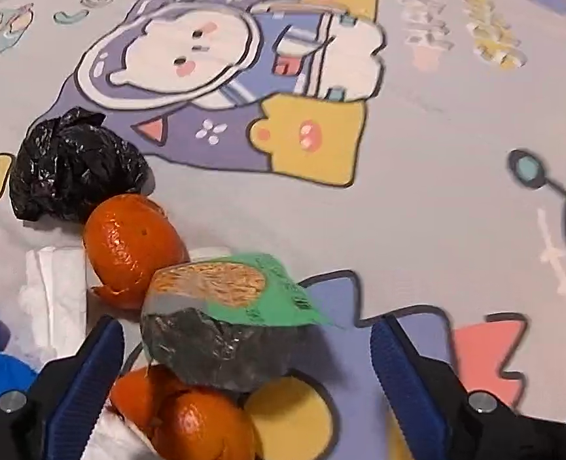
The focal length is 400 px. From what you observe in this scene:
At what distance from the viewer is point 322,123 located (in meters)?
0.250

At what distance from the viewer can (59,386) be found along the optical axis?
7.8cm

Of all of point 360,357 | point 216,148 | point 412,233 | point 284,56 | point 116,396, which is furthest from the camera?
point 284,56

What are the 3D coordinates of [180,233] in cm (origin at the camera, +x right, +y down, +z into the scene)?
(-5.5, 0.2, 21.2)

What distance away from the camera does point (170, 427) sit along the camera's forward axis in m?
0.131

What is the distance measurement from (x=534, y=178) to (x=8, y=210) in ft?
1.130

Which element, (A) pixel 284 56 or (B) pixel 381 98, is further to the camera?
(A) pixel 284 56

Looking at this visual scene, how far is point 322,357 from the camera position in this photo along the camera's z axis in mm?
175

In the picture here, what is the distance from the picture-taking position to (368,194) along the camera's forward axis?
0.221 metres

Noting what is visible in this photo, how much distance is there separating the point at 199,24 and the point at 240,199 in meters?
0.203

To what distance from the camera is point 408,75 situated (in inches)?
10.70

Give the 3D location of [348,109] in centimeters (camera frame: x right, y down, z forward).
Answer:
(4.4, -7.9, 25.5)

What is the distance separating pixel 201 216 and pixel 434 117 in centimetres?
16.4

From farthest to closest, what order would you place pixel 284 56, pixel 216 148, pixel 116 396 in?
pixel 284 56 > pixel 216 148 > pixel 116 396

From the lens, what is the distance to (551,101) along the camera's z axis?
257 millimetres

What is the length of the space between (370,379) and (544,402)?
92 mm

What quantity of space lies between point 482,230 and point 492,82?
0.459ft

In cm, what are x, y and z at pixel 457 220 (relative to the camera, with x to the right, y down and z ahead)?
(9.7, -0.4, 20.8)

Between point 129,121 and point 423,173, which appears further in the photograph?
point 129,121

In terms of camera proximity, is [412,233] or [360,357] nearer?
[360,357]

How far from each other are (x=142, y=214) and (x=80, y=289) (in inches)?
1.96

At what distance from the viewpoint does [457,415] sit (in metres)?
0.076

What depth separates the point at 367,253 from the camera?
0.202 m
